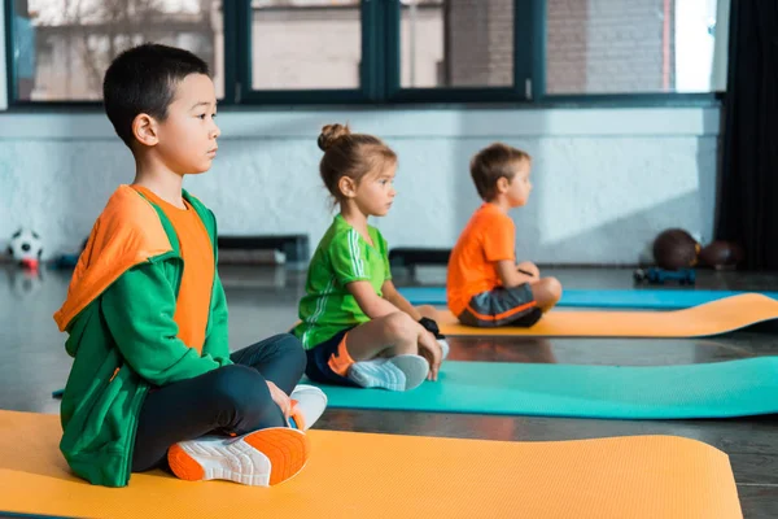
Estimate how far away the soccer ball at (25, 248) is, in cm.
573.0
